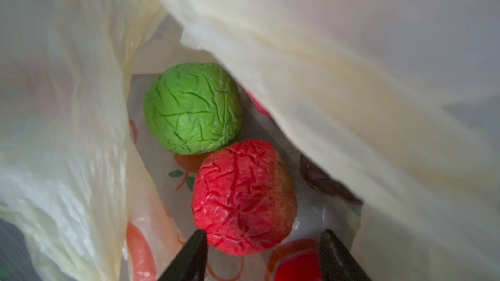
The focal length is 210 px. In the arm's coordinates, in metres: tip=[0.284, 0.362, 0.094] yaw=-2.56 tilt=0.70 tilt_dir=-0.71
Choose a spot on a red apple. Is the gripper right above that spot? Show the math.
Red apple: at (243, 196)
Spot straight below the gripper: (277, 229)
Error right in the picture ≈ -0.016 m
Error up in the picture ≈ 0.015 m
Picture right, in the arm's axes = (cos(yaw), sin(yaw)) = (cos(-2.56), sin(-2.56)) = (-0.836, -0.549)
Picture up, in the arm's axes = (-sin(yaw), cos(yaw)) = (0.549, -0.836)
Move = error right × picture right + error up × picture up = -0.016 × (-0.836, -0.549) + 0.015 × (0.549, -0.836) = (0.022, -0.004) m
Goal = tip + move = (0.284, 0.362) + (0.022, -0.004) = (0.306, 0.358) m
Distance to move = √(0.022² + (-0.004)²) = 0.022 m
Lined up (within 0.02 m)? 0.022 ≥ 0.02, so no
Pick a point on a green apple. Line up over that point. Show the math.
Green apple: at (193, 112)
Spot straight below the gripper: (277, 229)
Error right in the picture ≈ -0.046 m
Error up in the picture ≈ 0.057 m
Picture right, in the arm's axes = (cos(yaw), sin(yaw)) = (cos(-2.56), sin(-2.56)) = (-0.836, -0.549)
Picture up, in the arm's axes = (-sin(yaw), cos(yaw)) = (0.549, -0.836)
Move = error right × picture right + error up × picture up = -0.046 × (-0.836, -0.549) + 0.057 × (0.549, -0.836) = (0.070, -0.022) m
Goal = tip + move = (0.284, 0.362) + (0.070, -0.022) = (0.354, 0.340) m
Distance to move = √(0.070² + (-0.022)²) = 0.073 m
Lined up before the move (within 0.02 m)? 0.073 ≥ 0.02, so no
